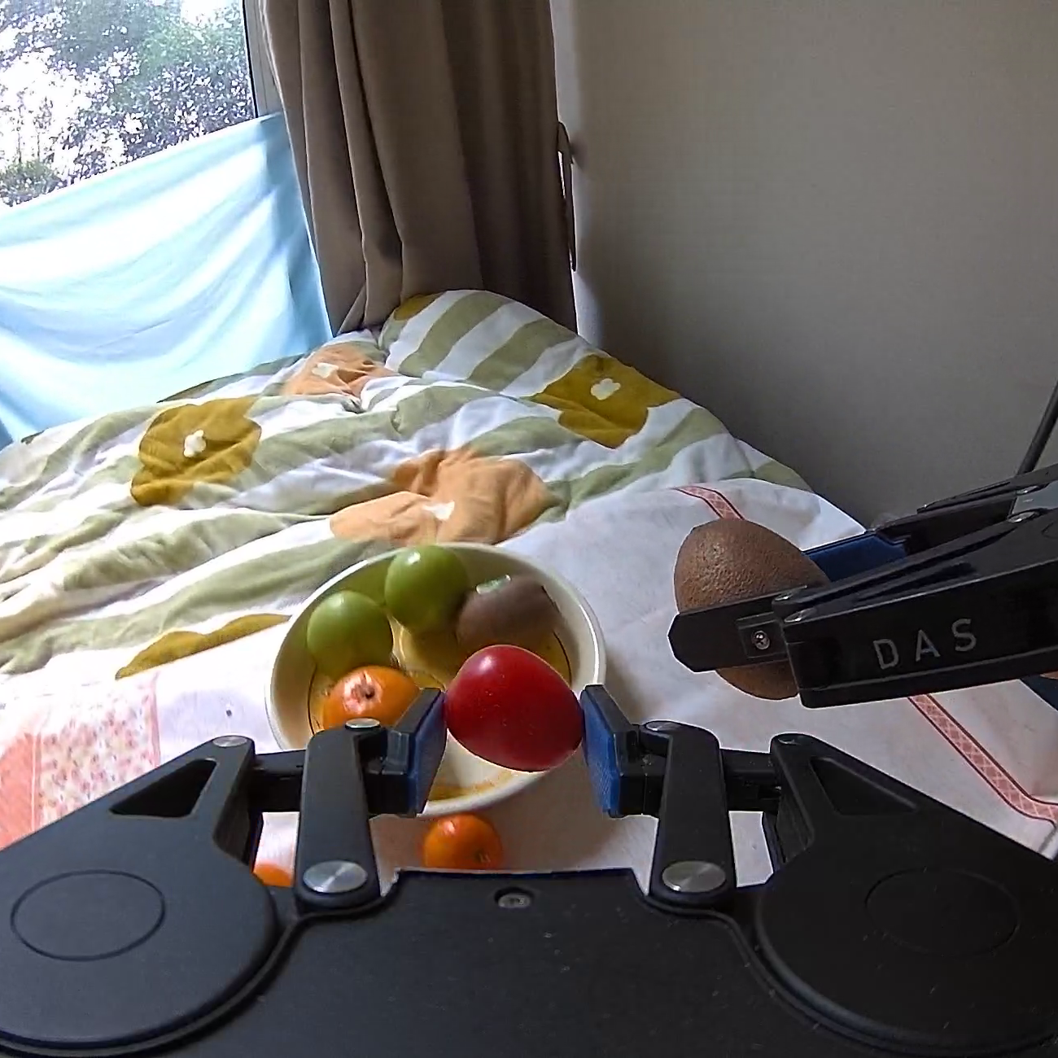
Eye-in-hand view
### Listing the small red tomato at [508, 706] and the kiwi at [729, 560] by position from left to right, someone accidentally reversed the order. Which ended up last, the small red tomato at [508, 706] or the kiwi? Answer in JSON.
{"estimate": "the small red tomato"}

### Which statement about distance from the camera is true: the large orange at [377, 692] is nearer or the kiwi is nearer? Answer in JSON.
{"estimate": "the kiwi is nearer"}

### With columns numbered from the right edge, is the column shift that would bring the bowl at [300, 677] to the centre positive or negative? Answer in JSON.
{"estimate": "negative"}

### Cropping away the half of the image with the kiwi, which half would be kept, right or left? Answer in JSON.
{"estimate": "left"}

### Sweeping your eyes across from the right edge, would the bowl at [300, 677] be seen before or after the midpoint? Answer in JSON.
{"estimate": "after"}

